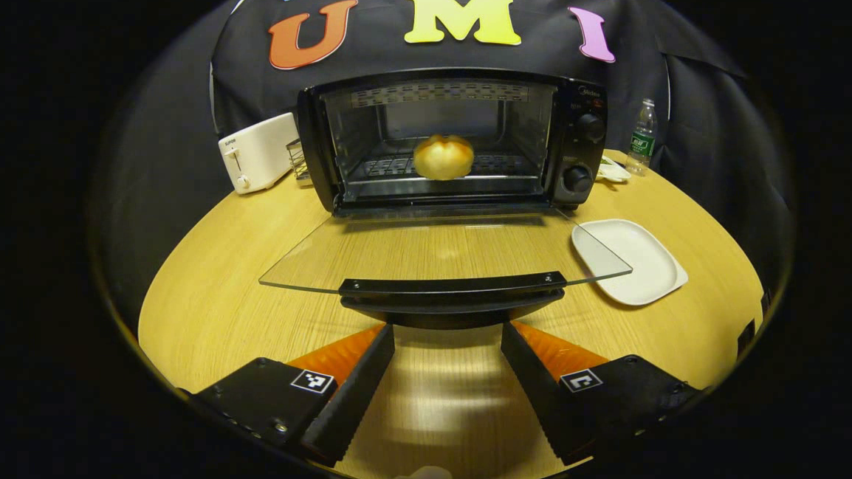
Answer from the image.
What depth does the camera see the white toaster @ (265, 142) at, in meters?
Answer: 0.335 m
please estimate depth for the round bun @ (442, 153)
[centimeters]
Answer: 23.1 cm
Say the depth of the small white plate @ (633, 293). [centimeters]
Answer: 17.6 cm
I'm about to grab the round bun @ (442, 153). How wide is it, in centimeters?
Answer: 6.3 cm
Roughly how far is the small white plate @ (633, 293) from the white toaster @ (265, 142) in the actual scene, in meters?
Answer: 0.641 m
